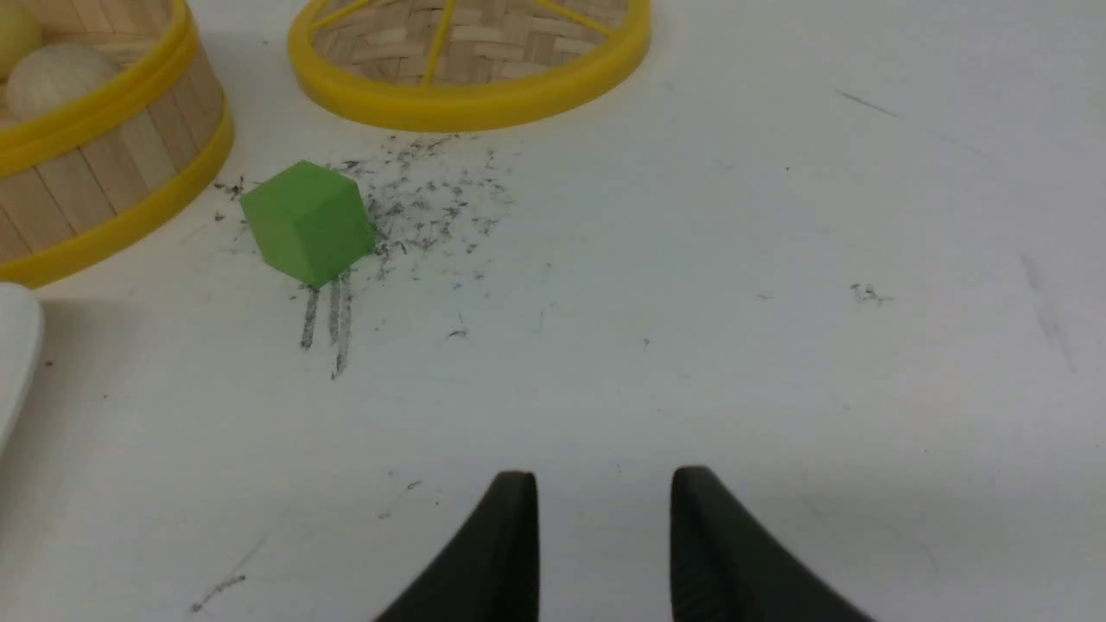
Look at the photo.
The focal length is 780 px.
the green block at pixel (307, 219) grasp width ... 49mm
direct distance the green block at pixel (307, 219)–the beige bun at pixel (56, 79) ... 155mm
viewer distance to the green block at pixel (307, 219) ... 306mm
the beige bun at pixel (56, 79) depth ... 355mm
